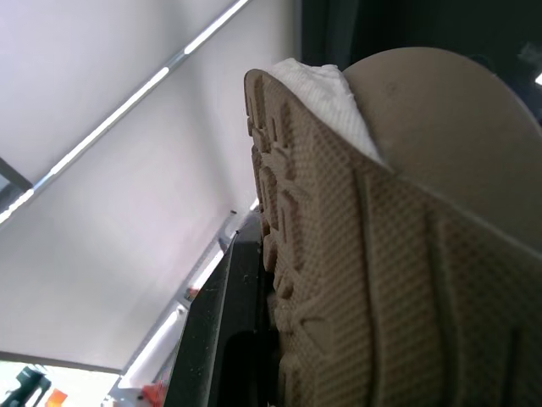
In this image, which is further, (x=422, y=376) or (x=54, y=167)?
(x=54, y=167)

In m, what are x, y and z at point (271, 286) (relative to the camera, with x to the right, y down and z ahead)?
(0.000, 0.017, 0.068)

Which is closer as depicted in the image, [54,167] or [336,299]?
[336,299]

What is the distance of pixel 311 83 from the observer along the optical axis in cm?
7.0

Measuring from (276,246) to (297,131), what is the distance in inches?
0.91

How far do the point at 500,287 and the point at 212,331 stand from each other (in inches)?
1.87

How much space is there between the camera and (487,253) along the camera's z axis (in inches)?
1.79

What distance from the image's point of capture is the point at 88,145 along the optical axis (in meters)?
1.03

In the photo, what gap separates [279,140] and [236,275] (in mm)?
29

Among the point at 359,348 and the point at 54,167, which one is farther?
the point at 54,167

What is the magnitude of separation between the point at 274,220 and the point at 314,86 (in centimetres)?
2.9

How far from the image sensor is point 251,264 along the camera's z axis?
71 millimetres

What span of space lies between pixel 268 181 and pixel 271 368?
0.04 meters

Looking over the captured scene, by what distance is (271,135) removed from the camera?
72mm

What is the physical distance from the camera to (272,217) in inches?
2.74

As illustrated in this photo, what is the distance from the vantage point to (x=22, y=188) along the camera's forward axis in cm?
94.2

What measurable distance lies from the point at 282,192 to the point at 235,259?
0.061 feet

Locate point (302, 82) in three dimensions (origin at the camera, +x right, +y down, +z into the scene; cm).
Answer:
(0.7, -2.5, 6.9)

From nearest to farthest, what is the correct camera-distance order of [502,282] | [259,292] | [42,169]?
1. [502,282]
2. [259,292]
3. [42,169]

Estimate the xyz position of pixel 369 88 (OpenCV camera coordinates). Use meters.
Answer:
(0.021, -0.025, 0.072)

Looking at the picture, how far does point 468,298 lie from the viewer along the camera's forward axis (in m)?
0.05

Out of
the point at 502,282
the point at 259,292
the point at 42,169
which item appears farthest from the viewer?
the point at 42,169

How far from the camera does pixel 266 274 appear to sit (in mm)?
70
